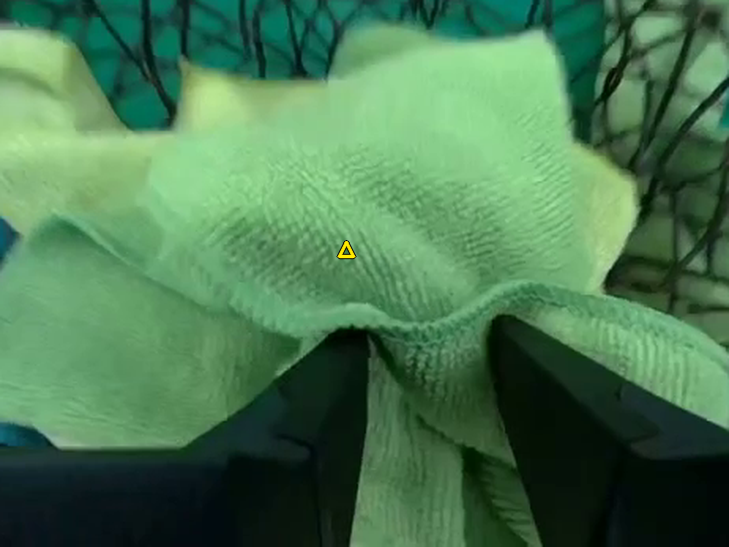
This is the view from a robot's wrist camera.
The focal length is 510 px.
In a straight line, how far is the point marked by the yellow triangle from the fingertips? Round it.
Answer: 3 cm
